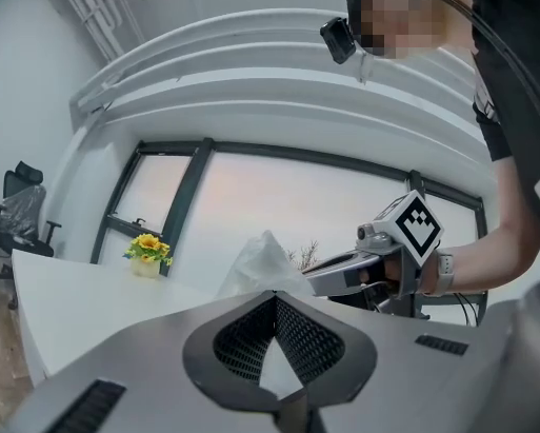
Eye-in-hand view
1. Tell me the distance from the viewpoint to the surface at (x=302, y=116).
The camera is 0.858 m from the surface at (x=302, y=116).
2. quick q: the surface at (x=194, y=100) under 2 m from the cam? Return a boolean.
true
